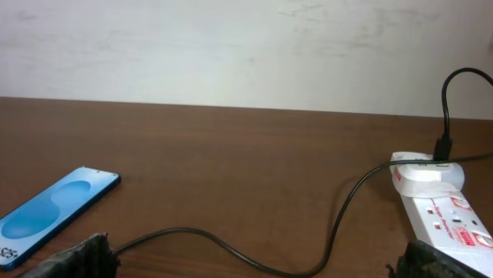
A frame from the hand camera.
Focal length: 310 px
<question>Which side of the fingers is the phone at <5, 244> on, and how far over?
1) right: 25.7 cm
2) left: 25.7 cm</question>
<answer>2</answer>
<question>teleop check: sideways distance from claw to the white adapter at <448, 226>?
1) right: 18.8 cm
2) left: 18.8 cm</question>
<answer>1</answer>
<question>Let me know the depth of the phone.
1) 30.5 cm
2) 20.8 cm</question>
<answer>1</answer>
